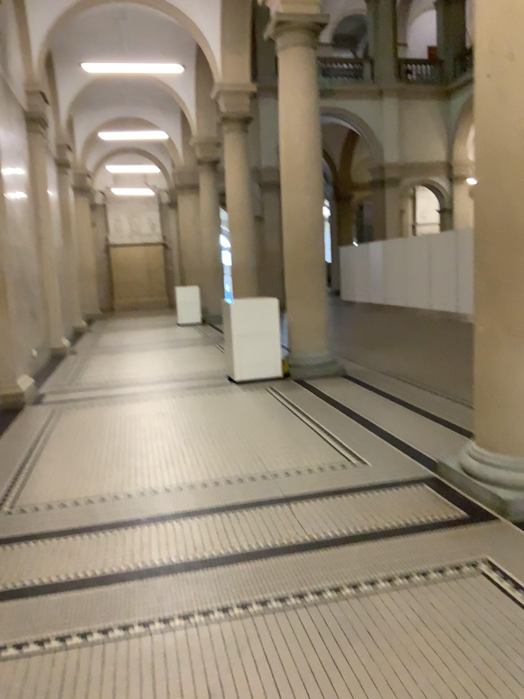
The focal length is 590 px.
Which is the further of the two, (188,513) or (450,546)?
(188,513)

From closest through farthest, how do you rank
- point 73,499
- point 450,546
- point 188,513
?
1. point 450,546
2. point 188,513
3. point 73,499

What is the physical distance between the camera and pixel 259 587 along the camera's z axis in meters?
2.55

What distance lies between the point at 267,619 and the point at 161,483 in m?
1.76

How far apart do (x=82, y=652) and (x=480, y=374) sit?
7.90 ft

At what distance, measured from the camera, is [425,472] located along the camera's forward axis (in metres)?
3.78

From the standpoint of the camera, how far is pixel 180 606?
8.05 ft

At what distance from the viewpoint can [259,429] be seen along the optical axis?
488 centimetres

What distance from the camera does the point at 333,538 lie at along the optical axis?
2967mm

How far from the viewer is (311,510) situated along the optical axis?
3.32 meters

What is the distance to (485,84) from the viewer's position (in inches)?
124

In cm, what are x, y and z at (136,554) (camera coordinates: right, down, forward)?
(-63, 103, 293)

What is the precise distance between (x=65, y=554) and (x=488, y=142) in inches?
121

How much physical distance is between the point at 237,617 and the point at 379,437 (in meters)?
2.38

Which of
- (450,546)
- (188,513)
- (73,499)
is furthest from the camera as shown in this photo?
(73,499)

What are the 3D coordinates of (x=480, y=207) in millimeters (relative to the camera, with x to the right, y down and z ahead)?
(1173, -755, 3162)

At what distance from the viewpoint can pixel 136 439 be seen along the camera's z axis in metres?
4.78

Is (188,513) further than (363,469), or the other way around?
(363,469)

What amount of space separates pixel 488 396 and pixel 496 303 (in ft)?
1.72

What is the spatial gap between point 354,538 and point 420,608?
659 millimetres

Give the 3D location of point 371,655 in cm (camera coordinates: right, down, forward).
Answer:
(38, 109, 207)

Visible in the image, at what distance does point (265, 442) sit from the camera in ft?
14.9
